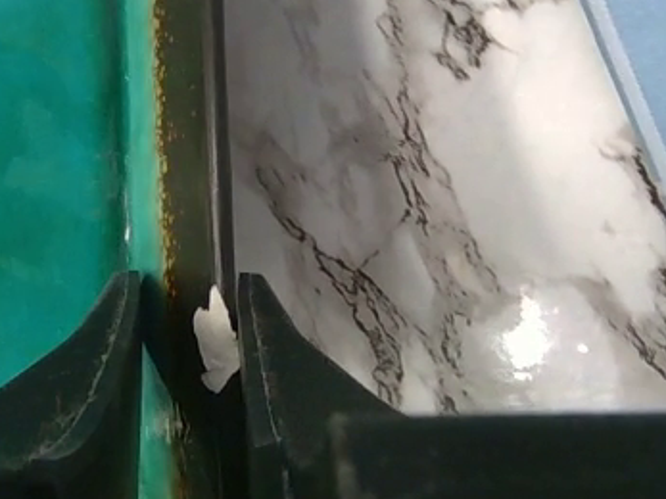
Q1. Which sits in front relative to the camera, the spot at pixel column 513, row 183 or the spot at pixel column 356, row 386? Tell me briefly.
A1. It's the spot at pixel column 356, row 386.

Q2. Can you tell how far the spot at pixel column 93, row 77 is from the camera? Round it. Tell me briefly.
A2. That's 17 cm.

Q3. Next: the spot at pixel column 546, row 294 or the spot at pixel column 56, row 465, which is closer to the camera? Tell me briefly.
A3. The spot at pixel column 56, row 465, it seems.

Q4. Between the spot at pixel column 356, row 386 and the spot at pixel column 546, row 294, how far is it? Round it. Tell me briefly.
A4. roughly 9 cm

